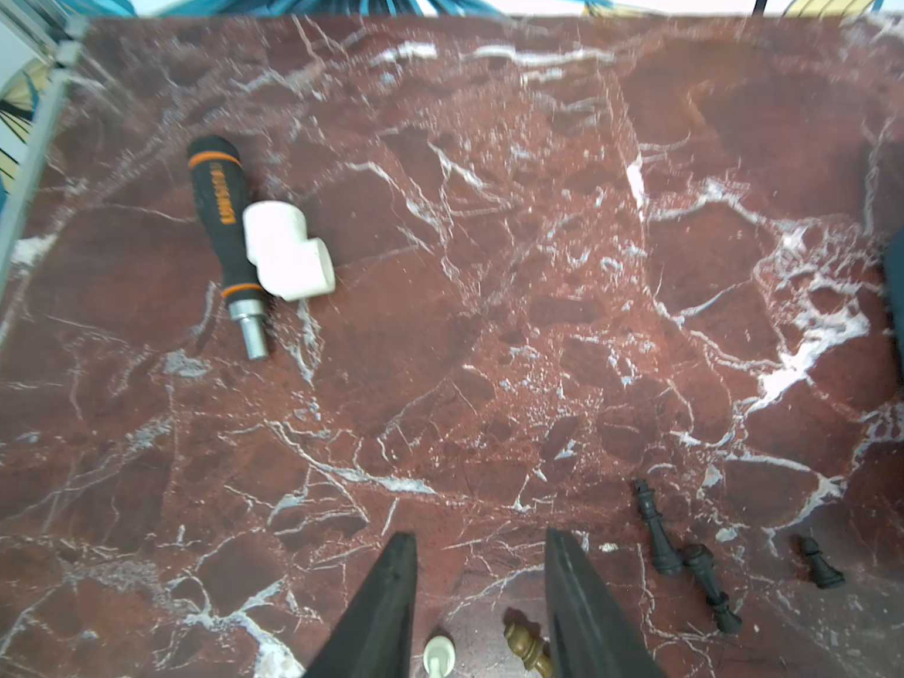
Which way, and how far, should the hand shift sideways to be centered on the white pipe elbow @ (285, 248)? Left by 12.5 centimetres
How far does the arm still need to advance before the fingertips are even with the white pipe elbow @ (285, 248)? 18.5 centimetres
